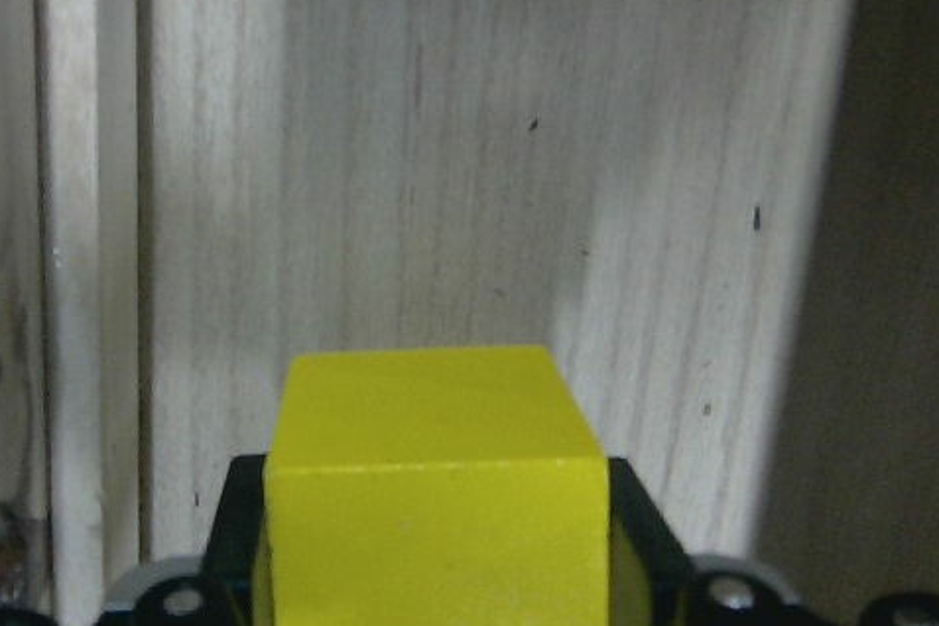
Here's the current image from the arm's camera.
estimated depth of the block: 13.4 cm
